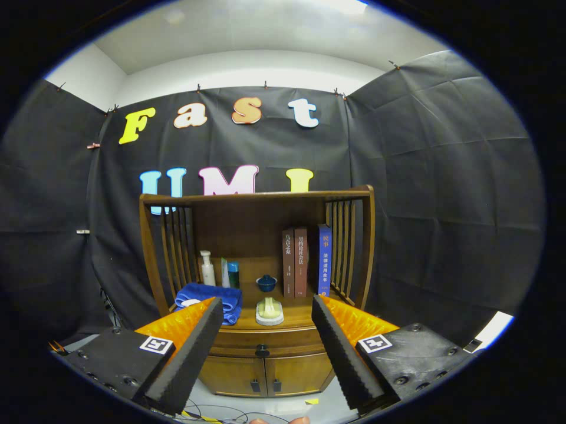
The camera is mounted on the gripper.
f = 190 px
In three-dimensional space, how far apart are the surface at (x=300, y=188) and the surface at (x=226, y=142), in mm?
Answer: 552 millimeters.
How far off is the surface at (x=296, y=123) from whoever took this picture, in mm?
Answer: 1154 millimeters.
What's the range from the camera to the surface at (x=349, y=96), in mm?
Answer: 1212 millimeters.
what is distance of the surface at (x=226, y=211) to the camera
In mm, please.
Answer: 730 millimeters.
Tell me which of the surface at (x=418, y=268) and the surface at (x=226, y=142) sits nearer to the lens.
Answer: The surface at (x=418, y=268).
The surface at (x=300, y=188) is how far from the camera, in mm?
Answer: 1139 millimeters.
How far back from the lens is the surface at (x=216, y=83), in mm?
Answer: 1078 millimeters.
